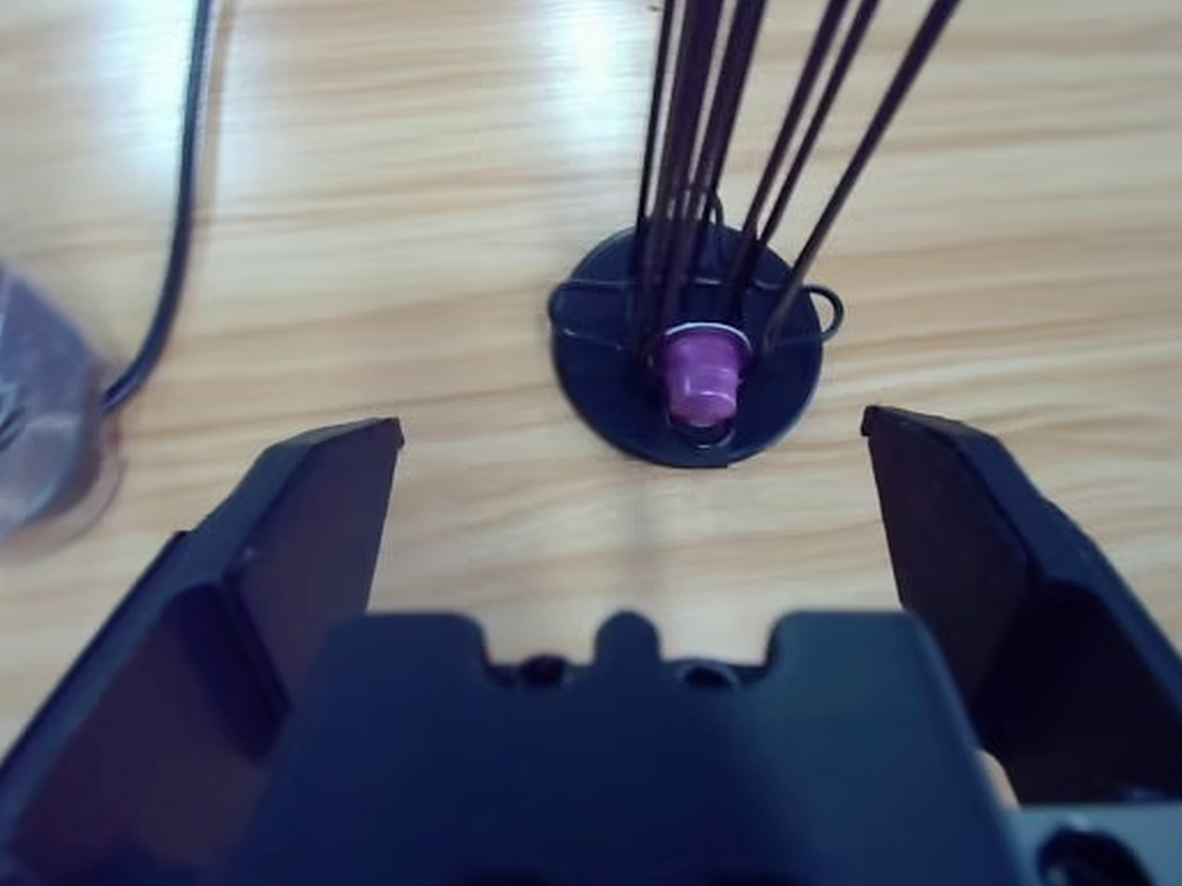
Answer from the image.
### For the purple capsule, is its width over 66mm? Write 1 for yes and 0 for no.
0

